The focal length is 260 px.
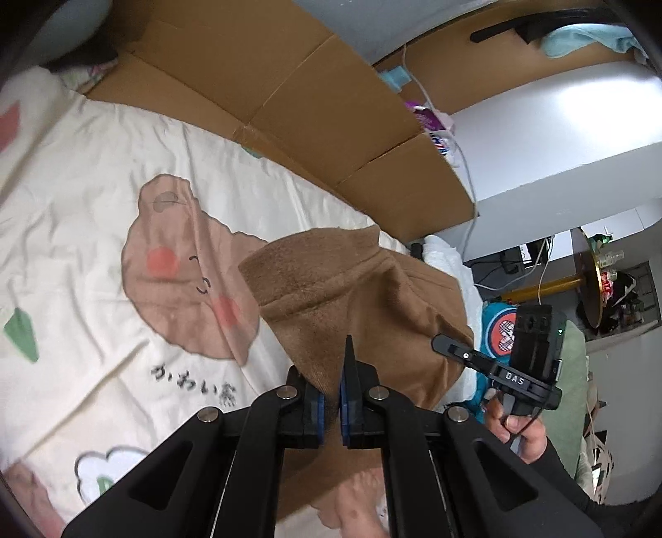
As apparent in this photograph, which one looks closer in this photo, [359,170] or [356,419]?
[356,419]

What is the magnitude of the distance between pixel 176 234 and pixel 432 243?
46.4cm

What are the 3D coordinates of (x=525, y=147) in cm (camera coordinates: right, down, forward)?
(41.4, -28.0, 36.0)

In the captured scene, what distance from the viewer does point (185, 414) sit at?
20.1 centimetres

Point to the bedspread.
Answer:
(83, 199)

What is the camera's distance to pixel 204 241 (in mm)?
258

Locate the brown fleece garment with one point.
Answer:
[352,298]

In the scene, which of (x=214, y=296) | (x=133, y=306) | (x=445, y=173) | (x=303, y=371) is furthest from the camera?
(x=445, y=173)

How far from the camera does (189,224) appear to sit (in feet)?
0.814

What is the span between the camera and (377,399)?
0.078 metres

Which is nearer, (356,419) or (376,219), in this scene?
(356,419)

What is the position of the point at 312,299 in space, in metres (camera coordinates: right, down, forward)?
(-0.007, 0.008, 0.110)

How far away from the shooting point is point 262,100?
320 millimetres

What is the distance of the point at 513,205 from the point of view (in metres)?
0.410

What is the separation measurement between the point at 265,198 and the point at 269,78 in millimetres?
194

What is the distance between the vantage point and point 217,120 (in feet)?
1.096

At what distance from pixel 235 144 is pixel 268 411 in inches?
14.26

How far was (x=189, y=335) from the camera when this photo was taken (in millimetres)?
232

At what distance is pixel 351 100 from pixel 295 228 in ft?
0.701
